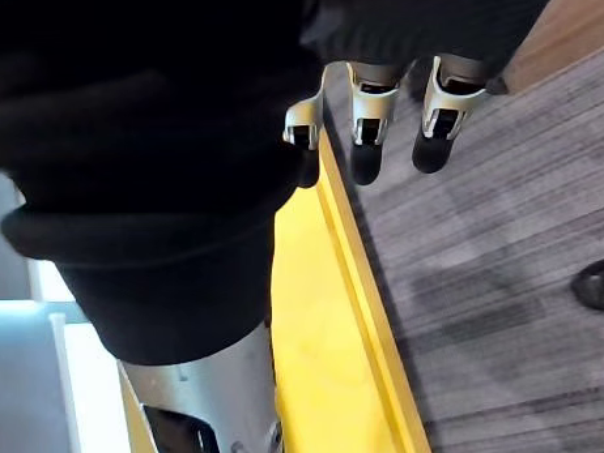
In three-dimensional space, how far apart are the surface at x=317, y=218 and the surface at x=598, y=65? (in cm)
Roughly 42.2 centimetres.
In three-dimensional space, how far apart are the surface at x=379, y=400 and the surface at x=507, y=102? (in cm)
Roughly 45.8 centimetres.
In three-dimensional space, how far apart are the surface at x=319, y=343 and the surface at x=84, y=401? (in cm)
Roughly 64.1 centimetres.
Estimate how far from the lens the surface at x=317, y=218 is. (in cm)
That's 47.9 centimetres.
